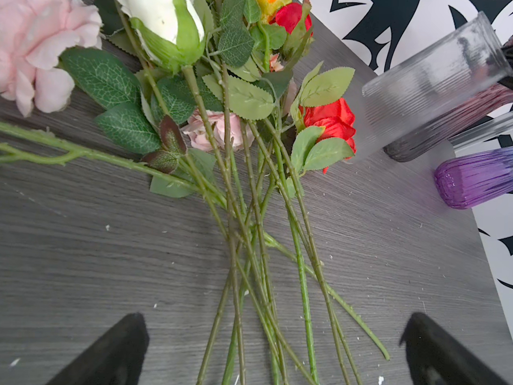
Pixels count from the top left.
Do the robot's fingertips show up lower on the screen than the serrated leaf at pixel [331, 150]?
yes
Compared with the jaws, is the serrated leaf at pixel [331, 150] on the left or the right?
right
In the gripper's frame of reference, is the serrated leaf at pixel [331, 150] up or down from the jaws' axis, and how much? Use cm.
down by 2.1
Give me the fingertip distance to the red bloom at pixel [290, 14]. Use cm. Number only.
32.2
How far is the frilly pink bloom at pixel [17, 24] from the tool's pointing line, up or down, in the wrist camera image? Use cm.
up by 9.0
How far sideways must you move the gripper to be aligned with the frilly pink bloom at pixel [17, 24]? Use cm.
left by 12.8
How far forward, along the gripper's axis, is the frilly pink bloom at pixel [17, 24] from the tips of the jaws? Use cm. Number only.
9.5
